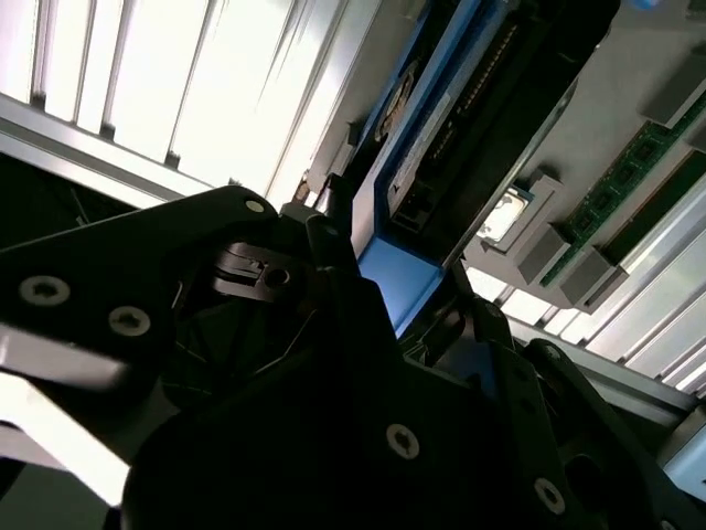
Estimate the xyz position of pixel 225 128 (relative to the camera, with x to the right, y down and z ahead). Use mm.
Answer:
(-73, -78, 252)

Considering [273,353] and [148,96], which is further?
[148,96]

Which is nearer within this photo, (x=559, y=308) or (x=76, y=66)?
(x=76, y=66)

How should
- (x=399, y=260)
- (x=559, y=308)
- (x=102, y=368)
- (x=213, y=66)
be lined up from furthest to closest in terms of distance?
(x=559, y=308) → (x=213, y=66) → (x=399, y=260) → (x=102, y=368)

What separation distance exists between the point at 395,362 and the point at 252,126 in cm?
20.9

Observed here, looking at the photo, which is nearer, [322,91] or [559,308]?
[322,91]

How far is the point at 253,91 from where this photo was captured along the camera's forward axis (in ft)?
0.793

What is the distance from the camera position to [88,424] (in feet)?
0.198

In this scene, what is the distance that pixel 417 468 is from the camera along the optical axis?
0.061 meters

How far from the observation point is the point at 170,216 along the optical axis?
0.090 m

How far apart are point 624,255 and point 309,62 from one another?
0.218m

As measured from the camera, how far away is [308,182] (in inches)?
10.40

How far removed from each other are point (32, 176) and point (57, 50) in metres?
1.108

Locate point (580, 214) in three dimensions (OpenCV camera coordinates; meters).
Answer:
(0.137, -0.029, 0.258)

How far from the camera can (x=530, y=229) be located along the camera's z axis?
26.3 cm

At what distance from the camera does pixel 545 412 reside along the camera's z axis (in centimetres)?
8.6

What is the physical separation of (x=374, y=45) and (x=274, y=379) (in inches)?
8.01

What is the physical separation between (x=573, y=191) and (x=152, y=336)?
258mm

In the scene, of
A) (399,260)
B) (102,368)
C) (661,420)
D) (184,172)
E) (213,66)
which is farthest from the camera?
(661,420)

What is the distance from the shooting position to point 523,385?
91 mm

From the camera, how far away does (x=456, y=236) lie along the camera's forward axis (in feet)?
0.371

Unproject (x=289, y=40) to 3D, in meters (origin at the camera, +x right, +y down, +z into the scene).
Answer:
(-0.032, -0.117, 0.228)

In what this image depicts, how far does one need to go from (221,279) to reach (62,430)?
0.046 metres
